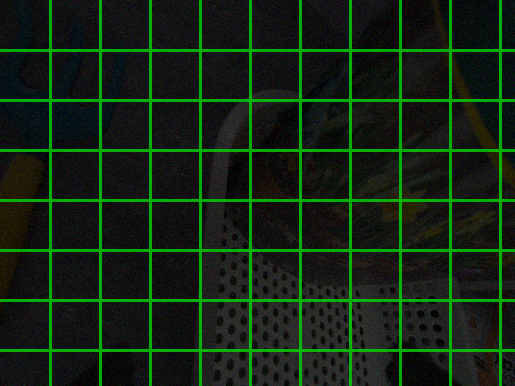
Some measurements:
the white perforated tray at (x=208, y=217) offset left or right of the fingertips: Left by 1.1 inches
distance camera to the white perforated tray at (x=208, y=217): 5.8 inches
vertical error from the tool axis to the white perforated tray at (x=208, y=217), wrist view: Up by 0.6 inches
